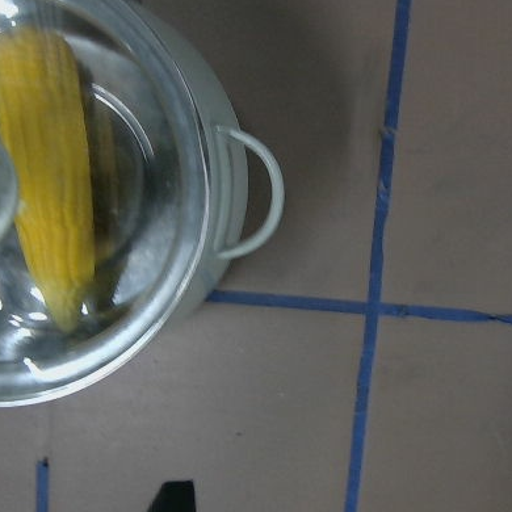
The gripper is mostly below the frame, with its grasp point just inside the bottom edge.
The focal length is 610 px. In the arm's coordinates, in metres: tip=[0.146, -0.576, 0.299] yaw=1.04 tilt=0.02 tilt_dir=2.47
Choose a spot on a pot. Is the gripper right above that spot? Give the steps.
Pot: pixel (80, 145)
Going straight down, the gripper lands at: (348, 310)
Error right in the picture ≈ -0.160 m
Error up in the picture ≈ 0.116 m
Picture right, in the arm's axes = (cos(yaw), sin(yaw)) = (cos(1.04), sin(1.04)) = (0.506, 0.862)
Picture up, in the arm's axes = (-sin(yaw), cos(yaw)) = (-0.862, 0.506)
Move = error right · picture right + error up · picture up = -0.160 · (0.506, 0.862) + 0.116 · (-0.862, 0.506) = (-0.181, -0.079) m
New position = tip + move = (0.146, -0.576) + (-0.181, -0.079) = (-0.035, -0.655) m
Length of the move = √((-0.181)² + (-0.079)²) = 0.197 m
Lined up (within 0.02 m)? 0.197 ≥ 0.02, so no
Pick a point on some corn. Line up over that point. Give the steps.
Corn: pixel (33, 72)
Going straight down, the gripper lands at: (348, 310)
Error right in the picture ≈ -0.177 m
Error up in the picture ≈ 0.155 m
Picture right, in the arm's axes = (cos(yaw), sin(yaw)) = (cos(1.04), sin(1.04)) = (0.506, 0.862)
Picture up, in the arm's axes = (-sin(yaw), cos(yaw)) = (-0.862, 0.506)
Move = error right · picture right + error up · picture up = -0.177 · (0.506, 0.862) + 0.155 · (-0.862, 0.506) = (-0.223, -0.074) m
New position = tip + move = (0.146, -0.576) + (-0.223, -0.074) = (-0.077, -0.650) m
Length of the move = √((-0.223)² + (-0.074)²) = 0.235 m
Already lined up (within 0.02 m)? 0.235 ≥ 0.02, so no
